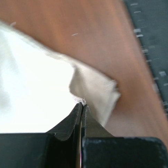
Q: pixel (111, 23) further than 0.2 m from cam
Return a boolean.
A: false
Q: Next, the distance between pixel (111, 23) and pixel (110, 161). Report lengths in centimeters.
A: ~16.9 cm
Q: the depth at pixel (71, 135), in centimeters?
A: ~6.8 cm
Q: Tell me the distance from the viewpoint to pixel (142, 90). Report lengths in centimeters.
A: ~16.4 cm
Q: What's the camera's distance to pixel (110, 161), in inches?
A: ~1.2 in
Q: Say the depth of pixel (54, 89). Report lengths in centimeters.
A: ~20.5 cm
